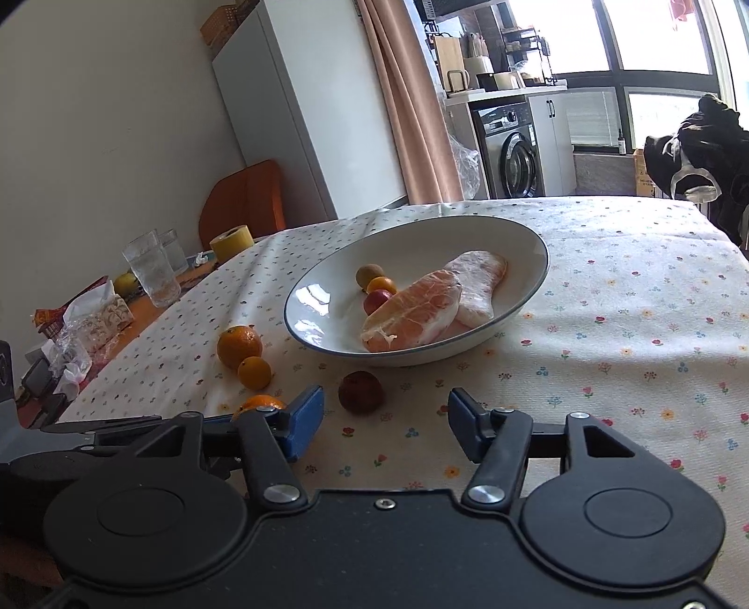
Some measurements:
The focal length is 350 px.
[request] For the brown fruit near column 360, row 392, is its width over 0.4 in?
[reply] Yes
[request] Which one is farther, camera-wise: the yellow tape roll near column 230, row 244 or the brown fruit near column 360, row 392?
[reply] The yellow tape roll
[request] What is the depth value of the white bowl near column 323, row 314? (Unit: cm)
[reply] 28.7 cm
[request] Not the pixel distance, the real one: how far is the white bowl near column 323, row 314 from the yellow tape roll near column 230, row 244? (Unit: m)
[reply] 0.390 m
